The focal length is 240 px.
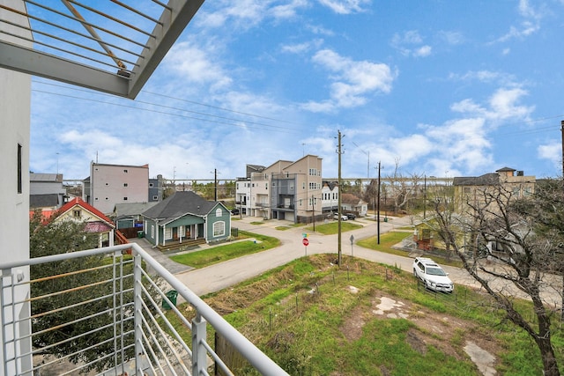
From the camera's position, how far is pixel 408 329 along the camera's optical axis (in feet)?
23.9

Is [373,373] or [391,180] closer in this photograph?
[373,373]

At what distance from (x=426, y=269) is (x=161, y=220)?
642 inches

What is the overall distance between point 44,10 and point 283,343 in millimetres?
6442

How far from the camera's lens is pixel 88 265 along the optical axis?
5.64 m

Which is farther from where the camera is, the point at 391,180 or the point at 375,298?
the point at 391,180

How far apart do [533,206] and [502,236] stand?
1169 mm

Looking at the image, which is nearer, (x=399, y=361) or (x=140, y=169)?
(x=399, y=361)

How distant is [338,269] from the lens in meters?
12.9

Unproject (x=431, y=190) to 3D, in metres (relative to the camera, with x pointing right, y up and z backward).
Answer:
(15.55, -0.28, -25.03)

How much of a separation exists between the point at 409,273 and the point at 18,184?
14.3 meters

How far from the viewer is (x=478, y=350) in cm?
669

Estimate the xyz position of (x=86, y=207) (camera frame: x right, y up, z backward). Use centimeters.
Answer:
(-1098, -109, -1352)

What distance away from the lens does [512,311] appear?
16.6 ft

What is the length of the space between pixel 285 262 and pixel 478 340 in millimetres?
8554

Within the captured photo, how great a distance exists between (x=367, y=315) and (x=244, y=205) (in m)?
27.5

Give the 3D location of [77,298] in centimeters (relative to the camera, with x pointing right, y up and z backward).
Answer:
(-342, -184, -401)

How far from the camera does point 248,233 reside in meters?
22.0

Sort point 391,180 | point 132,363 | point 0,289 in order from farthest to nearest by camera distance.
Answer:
point 391,180
point 132,363
point 0,289

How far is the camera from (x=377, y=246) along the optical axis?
58.3 ft

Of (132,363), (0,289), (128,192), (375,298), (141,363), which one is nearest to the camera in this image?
(0,289)

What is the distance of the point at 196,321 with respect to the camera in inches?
41.0

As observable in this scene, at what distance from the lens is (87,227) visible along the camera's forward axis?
13.4 meters
